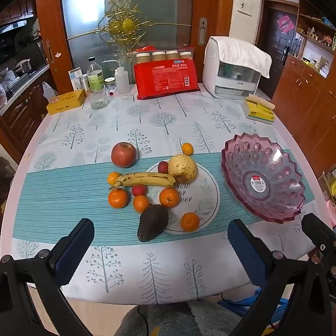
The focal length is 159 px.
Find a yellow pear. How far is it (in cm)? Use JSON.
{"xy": [182, 168], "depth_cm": 34.0}
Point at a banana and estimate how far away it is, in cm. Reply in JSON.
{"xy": [147, 180], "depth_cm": 36.5}
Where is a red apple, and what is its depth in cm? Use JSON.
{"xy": [123, 154], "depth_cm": 38.1}
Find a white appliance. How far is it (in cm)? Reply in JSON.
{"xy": [235, 70], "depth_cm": 51.8}
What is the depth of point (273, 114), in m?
0.515
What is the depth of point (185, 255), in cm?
29.8
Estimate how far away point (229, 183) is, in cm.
31.3
